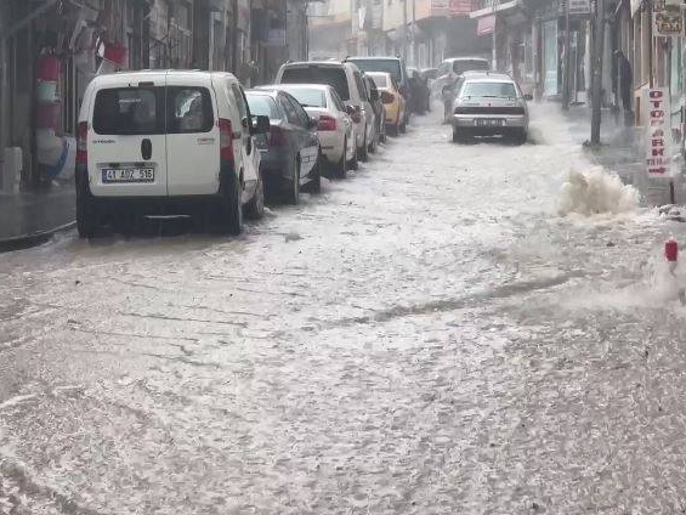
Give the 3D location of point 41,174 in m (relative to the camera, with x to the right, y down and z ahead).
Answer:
(-4.79, -1.32, 23.64)

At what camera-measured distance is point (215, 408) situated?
277 inches

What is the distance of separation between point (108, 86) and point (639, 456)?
386 inches

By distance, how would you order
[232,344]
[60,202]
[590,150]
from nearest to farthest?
[232,344]
[60,202]
[590,150]

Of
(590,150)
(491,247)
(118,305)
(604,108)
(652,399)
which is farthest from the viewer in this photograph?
(604,108)

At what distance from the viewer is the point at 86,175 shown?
578 inches

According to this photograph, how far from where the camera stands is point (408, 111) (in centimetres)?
4334

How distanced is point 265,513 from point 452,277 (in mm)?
6507

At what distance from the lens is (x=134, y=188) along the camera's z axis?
1463cm

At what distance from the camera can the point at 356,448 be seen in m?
6.28

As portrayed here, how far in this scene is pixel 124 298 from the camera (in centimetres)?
1072

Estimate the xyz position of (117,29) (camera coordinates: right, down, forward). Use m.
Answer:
(-4.64, -4.68, 30.45)

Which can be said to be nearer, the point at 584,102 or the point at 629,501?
the point at 629,501

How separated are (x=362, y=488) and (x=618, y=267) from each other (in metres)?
6.98

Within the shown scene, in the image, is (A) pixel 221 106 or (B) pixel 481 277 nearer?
(B) pixel 481 277

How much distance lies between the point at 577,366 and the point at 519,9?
59.5 metres

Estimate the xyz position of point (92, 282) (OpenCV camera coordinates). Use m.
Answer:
(-1.96, 0.20, 11.63)

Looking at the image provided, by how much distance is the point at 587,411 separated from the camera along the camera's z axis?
692cm

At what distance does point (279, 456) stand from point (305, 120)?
45.4 feet

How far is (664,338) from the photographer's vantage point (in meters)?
8.77

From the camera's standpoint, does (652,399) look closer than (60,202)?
Yes

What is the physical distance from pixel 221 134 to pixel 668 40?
20.6 metres

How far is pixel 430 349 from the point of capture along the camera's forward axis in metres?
8.61
